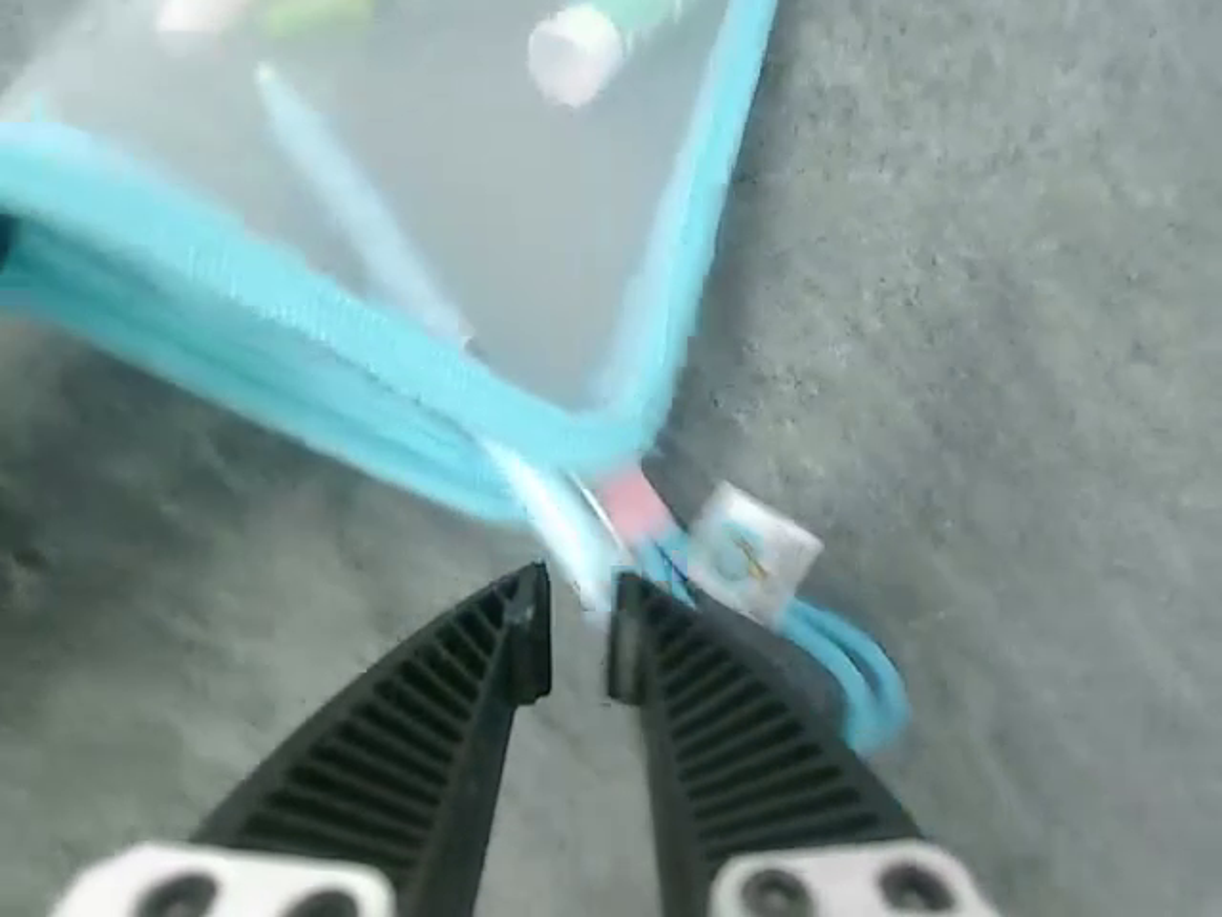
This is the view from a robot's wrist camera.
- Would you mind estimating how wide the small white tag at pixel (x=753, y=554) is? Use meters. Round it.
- About 0.03 meters
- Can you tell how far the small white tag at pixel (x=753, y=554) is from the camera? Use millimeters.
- About 233 millimeters
